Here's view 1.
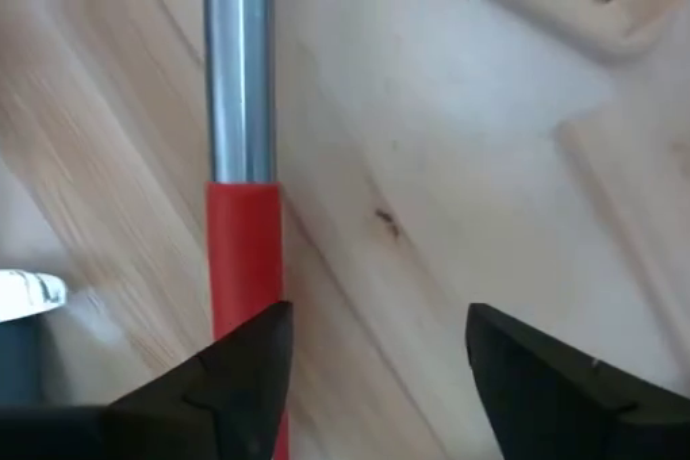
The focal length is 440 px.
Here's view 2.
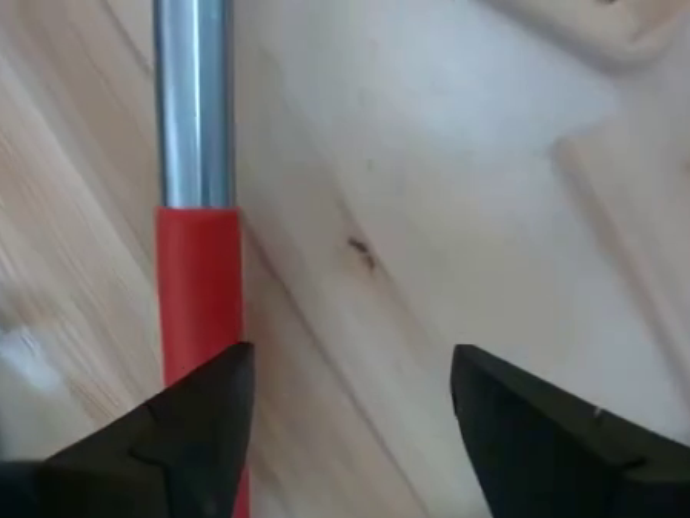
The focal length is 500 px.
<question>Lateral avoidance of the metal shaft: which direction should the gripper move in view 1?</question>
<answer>Right.</answer>
